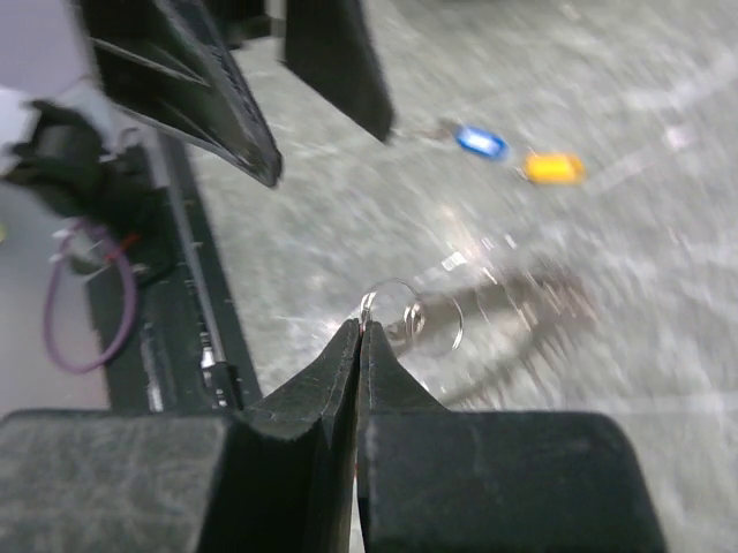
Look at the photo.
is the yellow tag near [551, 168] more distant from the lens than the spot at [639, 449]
yes
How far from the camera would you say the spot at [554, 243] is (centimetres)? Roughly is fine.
37 centimetres, roughly.
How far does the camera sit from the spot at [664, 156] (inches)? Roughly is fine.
Depth: 15 inches.
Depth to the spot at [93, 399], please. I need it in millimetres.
The depth is 454 millimetres.
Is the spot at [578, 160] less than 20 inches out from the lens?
yes
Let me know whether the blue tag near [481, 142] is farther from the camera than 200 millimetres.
yes
